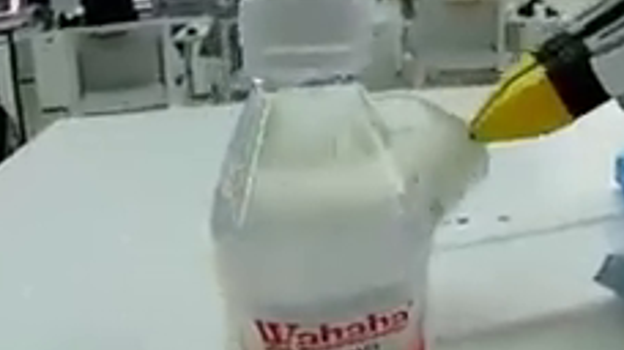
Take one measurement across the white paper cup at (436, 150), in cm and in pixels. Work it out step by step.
Physical span: about 6.0 cm
Opposite edges: (402, 95), (464, 194)
Span in pixels = sqrt((464 - 402)^2 + (194 - 95)^2) = 117 px
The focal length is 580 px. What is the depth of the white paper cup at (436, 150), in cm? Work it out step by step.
Depth = focal length * physical span / span in pixels = 580 * 6.0 / 117 = 29.7 cm
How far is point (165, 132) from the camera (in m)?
0.741
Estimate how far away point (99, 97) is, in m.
2.346
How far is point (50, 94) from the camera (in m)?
2.958
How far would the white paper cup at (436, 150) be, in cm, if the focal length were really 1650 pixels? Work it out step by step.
Depth = focal length * physical span / span in pixels = 1650 * 6.0 / 117 = 84.6 cm
